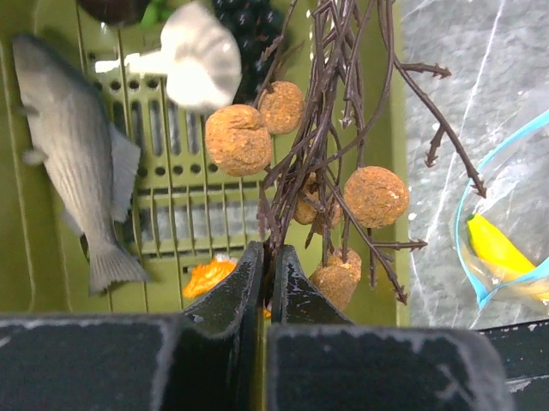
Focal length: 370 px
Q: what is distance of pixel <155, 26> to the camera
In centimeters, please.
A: 31.9 cm
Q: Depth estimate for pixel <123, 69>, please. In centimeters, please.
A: 32.7 cm
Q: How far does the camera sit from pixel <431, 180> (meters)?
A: 0.376 m
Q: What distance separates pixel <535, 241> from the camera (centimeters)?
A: 38.8 cm
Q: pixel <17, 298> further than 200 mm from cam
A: yep
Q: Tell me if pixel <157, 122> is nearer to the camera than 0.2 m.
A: nope
